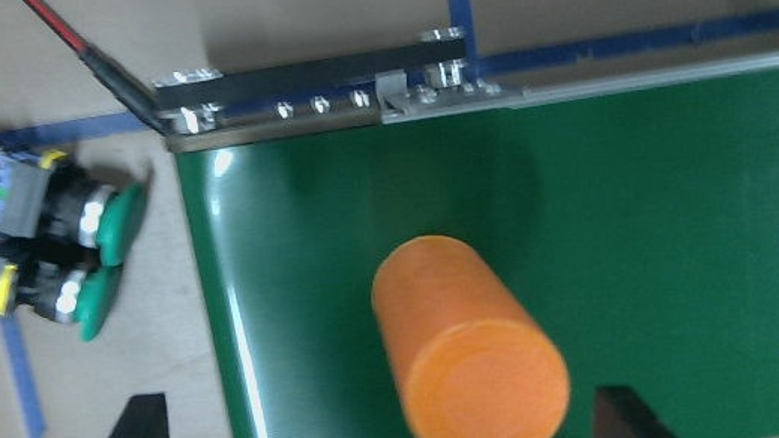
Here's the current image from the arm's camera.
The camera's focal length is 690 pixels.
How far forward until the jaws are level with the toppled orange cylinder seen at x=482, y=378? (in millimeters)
Around 39 mm
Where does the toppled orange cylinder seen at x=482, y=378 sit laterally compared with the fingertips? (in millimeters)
Right by 34 mm
